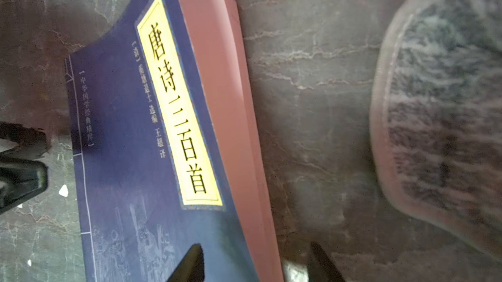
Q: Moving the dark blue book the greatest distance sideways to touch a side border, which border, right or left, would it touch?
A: Right
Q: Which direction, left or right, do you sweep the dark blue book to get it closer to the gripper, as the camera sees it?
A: Right
